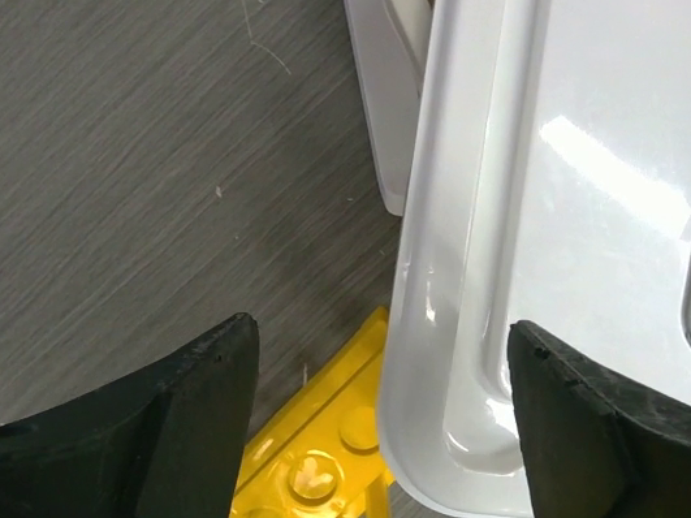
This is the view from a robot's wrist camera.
Which is the far one, the surface at [566, 331] or the surface at [212, 198]?
[1] the surface at [212, 198]
[2] the surface at [566, 331]
[1]
What's the camera's distance to the surface at [470, 340]?
[1] 108 mm
[2] 45 mm
[3] 168 mm
[4] 69 mm
[3]
Where along the depth axis is the surface at [391, 434], counting from the camera?
[1] 712 mm
[2] 443 mm
[3] 171 mm
[4] 275 mm
[3]
How much distance separates the camera from the surface at [486, 516]?
[1] 172 mm
[2] 109 mm
[3] 273 mm
[1]
Is the surface at [540, 272] further away from the camera than the surface at [328, 34]?
[1] No
[2] Yes
[1]
